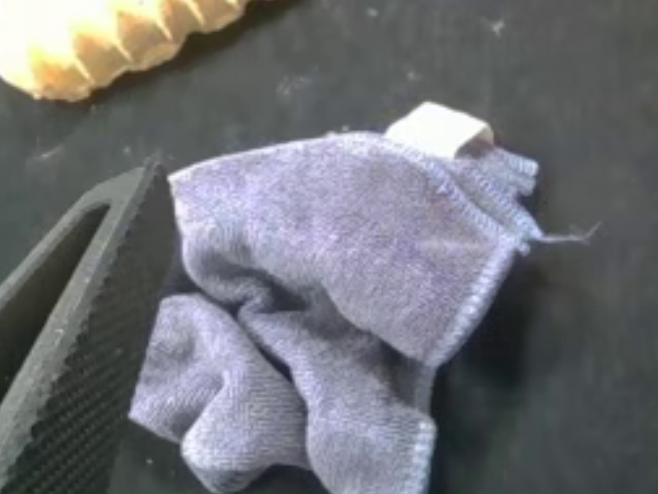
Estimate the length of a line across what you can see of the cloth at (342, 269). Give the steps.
Actual size ≈ 13.7 cm
Opposite edges: (213, 492), (437, 109)
Apparent size = √((437 - 213)² + (492 - 109)²) = 444 px
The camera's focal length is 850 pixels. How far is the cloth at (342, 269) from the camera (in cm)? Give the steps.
Distance from the camera = focal length · actual size / apparent size = 850 · 13.7 / 444 = 26.2 cm
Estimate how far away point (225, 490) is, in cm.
26.1
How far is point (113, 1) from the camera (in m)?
0.329
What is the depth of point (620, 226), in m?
0.270
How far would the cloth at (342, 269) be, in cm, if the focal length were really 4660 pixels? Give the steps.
Distance from the camera = focal length · actual size / apparent size = 4660 · 13.7 / 444 = 143.8 cm
